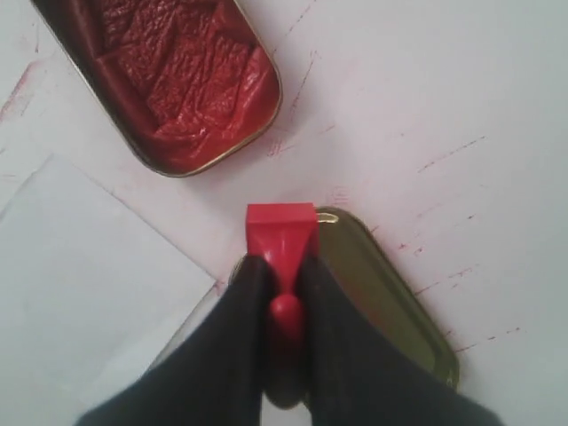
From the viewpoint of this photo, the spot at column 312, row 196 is 10 inches away.
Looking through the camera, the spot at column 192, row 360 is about 3 inches away.
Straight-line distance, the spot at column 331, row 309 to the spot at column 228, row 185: 6 inches.
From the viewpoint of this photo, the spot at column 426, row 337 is 10 inches away.
